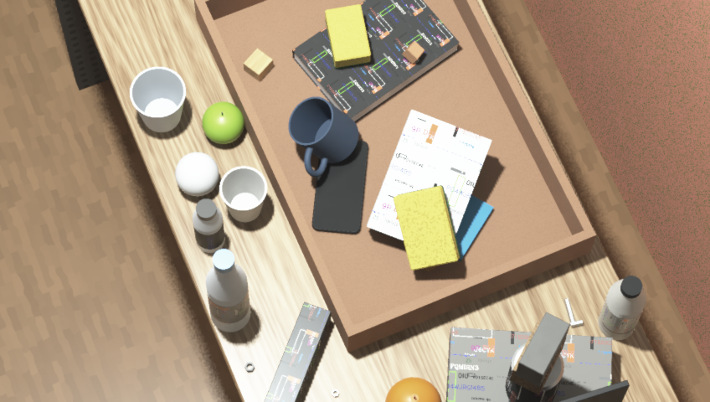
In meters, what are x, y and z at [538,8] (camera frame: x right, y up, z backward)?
(0.360, 0.376, -4.075)

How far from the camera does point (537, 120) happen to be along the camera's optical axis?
3.149 metres

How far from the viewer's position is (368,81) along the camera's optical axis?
3.217m

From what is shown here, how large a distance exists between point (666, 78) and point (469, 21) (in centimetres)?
42.4

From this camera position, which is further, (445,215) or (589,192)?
(589,192)

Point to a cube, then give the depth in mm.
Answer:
(413, 52), 3206 mm

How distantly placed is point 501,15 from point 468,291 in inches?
47.10

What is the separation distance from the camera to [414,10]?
3264mm

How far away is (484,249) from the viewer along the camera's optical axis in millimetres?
3146

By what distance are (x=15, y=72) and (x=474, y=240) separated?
129.4 centimetres

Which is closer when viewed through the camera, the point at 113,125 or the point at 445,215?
the point at 445,215

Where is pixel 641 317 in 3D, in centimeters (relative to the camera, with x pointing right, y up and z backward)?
(53.8, -21.9, -390.7)

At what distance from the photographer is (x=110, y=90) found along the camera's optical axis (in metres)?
4.068

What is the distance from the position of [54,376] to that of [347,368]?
94.9cm

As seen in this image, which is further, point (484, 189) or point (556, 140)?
point (556, 140)

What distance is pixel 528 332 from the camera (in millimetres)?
3040

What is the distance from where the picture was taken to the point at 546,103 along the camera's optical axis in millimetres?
4070

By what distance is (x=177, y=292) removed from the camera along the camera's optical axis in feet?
12.840
